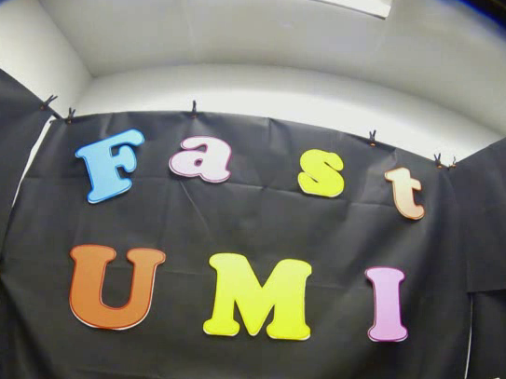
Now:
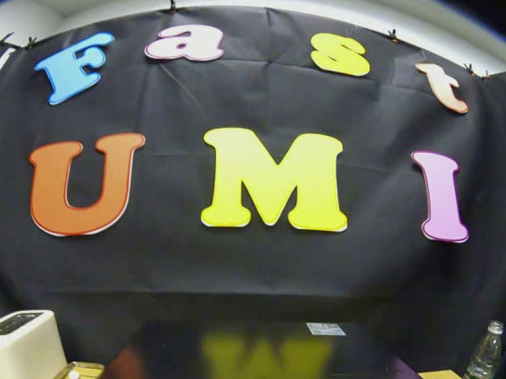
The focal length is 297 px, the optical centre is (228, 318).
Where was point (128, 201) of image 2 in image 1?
[149, 308]
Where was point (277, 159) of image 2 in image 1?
[261, 282]
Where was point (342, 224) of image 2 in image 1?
[306, 334]
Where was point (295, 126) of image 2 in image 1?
[278, 251]
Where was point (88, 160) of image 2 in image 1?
[120, 267]
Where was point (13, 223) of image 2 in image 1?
[53, 307]
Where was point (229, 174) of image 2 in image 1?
[226, 293]
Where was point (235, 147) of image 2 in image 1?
[231, 271]
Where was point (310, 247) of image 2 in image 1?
[281, 352]
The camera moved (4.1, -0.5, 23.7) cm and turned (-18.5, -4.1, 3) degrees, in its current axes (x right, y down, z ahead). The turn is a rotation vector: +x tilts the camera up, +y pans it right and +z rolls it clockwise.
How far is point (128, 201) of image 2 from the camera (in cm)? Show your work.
Same point in image 1: (149, 308)
Lens distortion: too large to triangulate
Depth ≈ 58.7 cm
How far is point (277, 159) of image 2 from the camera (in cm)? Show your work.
Same point in image 1: (261, 282)
Lens distortion: too large to triangulate
Depth ≈ 58.6 cm
